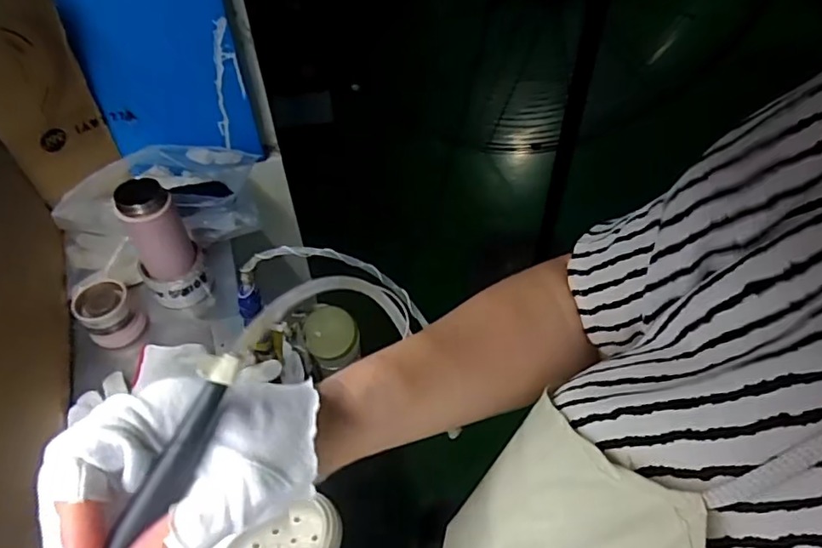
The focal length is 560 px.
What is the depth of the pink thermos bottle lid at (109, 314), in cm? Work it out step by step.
Edges: (87, 284), (129, 345)
Actual size: about 9.6 cm
Size in pixels = sqrt((129 - 87)^2 + (345 - 284)^2) = 74 px
Depth = focal length * actual size / size in pixels = 560 * 9.6 / 74 = 72.6 cm
